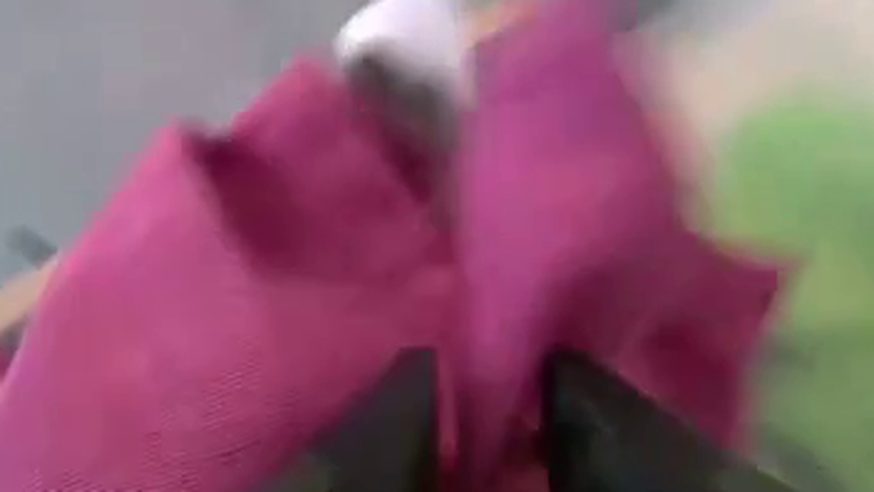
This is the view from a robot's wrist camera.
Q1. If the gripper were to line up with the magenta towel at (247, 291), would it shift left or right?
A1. The magenta towel at (247, 291) is positioned to the gripper's left.

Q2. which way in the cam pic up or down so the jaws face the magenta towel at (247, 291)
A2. To point straight at the magenta towel at (247, 291), the robot's hand shifts in its camera picture up.

